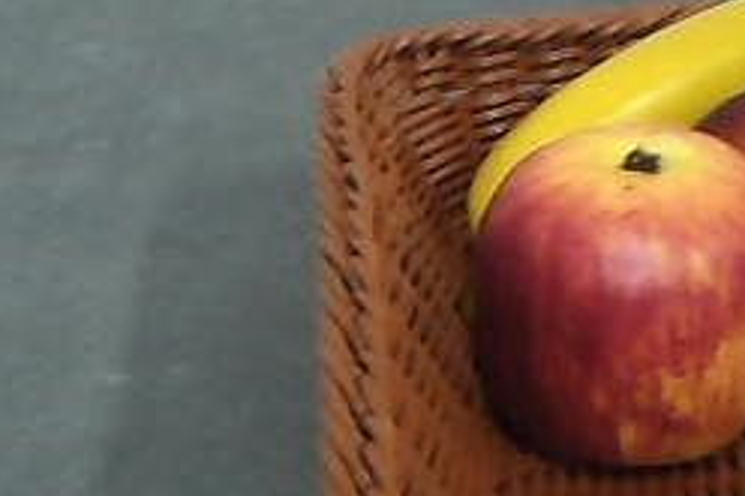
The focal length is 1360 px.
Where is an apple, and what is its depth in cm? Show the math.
Position in the image: (632, 260)
Opposite edges: (635, 124), (635, 464)
Apparent span = 464 - 124 = 340 px
Real span: about 7.4 cm
Depth = focal length * real span / apparent span = 1360 * 7.4 / 340 = 29.6 cm
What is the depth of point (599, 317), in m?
0.28
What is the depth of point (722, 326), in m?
0.28
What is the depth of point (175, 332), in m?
0.40
